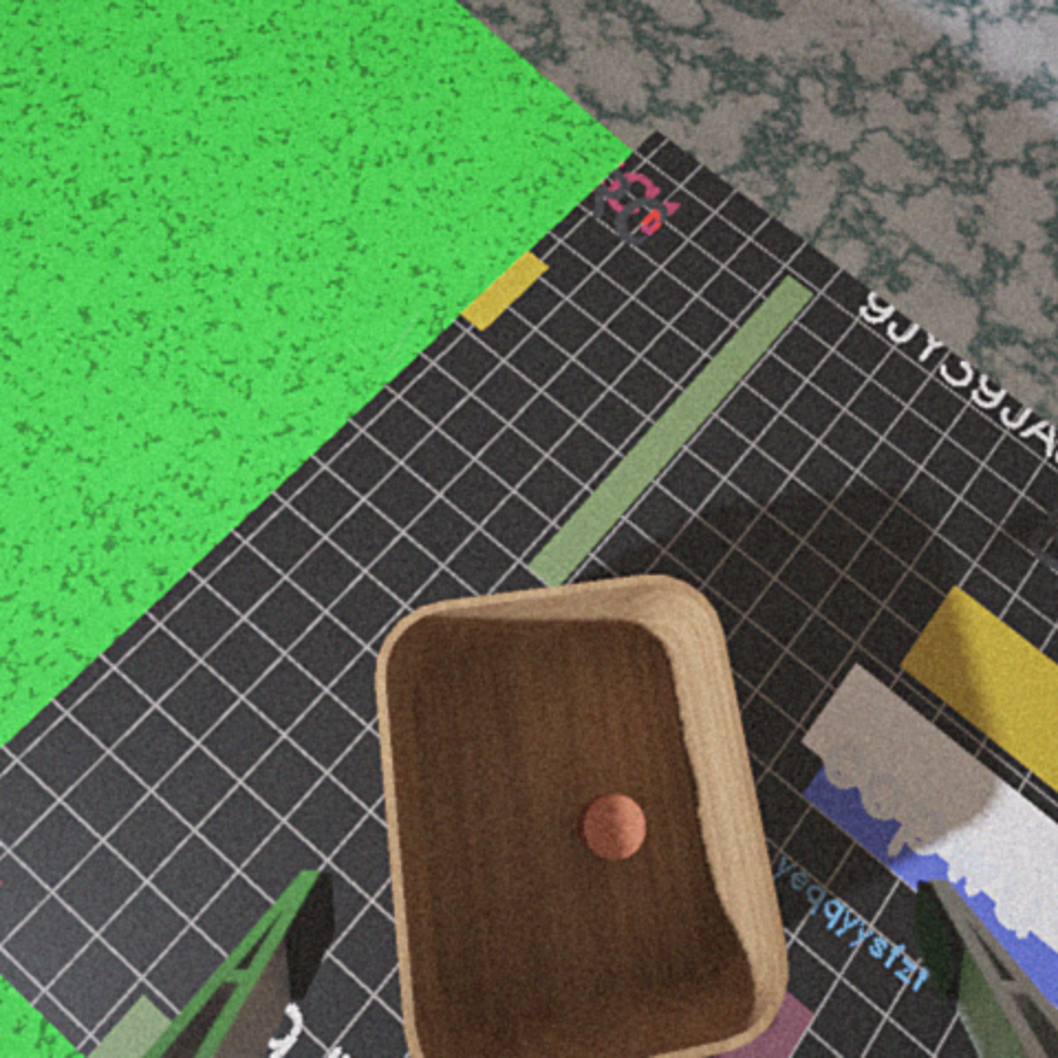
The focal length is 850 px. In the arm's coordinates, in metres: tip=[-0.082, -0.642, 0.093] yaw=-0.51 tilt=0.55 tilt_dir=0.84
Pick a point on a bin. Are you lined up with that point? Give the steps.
Bin: pixel (516, 856)
Where the gripper would land: (561, 851)
Error right in the picture ≈ -0.016 m
Error up in the picture ≈ -0.002 m
Picture right, in the arm's axes = (cos(yaw), sin(yaw)) = (cos(-0.51), sin(-0.51)) = (0.873, -0.488)
Picture up, in the arm's axes = (-sin(yaw), cos(yaw)) = (0.488, 0.873)
Move = error right × picture right + error up × picture up = -0.016 × (0.873, -0.488) + (-0.002) × (0.488, 0.873) = (-0.015, 0.006) m
New position = tip + move = (-0.082, -0.642) + (-0.015, 0.006) = (-0.097, -0.636) m
Length of the move = √((-0.015)² + 0.006²) = 0.016 m
Lined up (within 0.02 m)? 0.016 < 0.02, so yes
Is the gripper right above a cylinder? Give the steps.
Cylinder: pixel (611, 825)
Where the gripper would land: (561, 851)
Error right in the picture ≈ 0.015 m
Error up in the picture ≈ 0.011 m
Picture right, in the arm's axes = (cos(yaw), sin(yaw)) = (cos(-0.51), sin(-0.51)) = (0.873, -0.488)
Picture up, in the arm's axes = (-sin(yaw), cos(yaw)) = (0.488, 0.873)
Move = error right × picture right + error up × picture up = 0.015 × (0.873, -0.488) + 0.011 × (0.488, 0.873) = (0.018, 0.002) m
New position = tip + move = (-0.082, -0.642) + (0.018, 0.002) = (-0.064, -0.640) m
Length of the move = √(0.018² + 0.002²) = 0.018 m
Lined up (within 0.02 m)? 0.018 < 0.02, so yes
